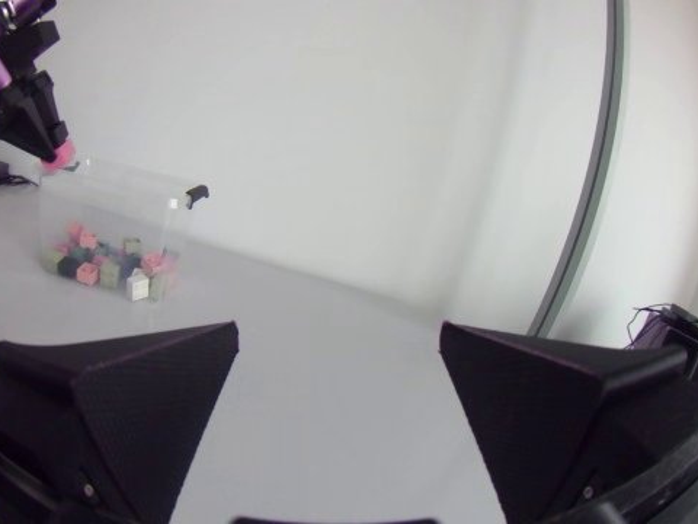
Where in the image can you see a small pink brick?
[60,150]

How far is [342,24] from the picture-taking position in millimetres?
657

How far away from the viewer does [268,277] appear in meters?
0.715

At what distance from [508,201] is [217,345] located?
881 millimetres

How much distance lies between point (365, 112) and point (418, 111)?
0.424ft

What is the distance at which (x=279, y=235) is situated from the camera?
805 mm

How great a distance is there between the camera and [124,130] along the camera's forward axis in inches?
27.33

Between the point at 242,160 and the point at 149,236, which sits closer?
the point at 149,236

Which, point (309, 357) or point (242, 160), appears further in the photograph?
point (242, 160)

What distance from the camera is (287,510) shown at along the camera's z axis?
22.3 centimetres

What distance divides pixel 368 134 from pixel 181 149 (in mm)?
474

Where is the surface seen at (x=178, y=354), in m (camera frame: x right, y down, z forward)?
(-0.038, 0.021, 0.066)

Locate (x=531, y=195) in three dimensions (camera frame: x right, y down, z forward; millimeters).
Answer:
(508, -178, 808)

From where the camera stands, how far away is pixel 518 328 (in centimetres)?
92.6

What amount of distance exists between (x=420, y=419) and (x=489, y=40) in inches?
35.00

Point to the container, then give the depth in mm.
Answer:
[124,197], 351 mm

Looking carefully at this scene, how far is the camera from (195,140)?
2.370 feet

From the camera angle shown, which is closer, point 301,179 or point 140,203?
point 140,203

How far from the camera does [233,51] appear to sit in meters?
0.662
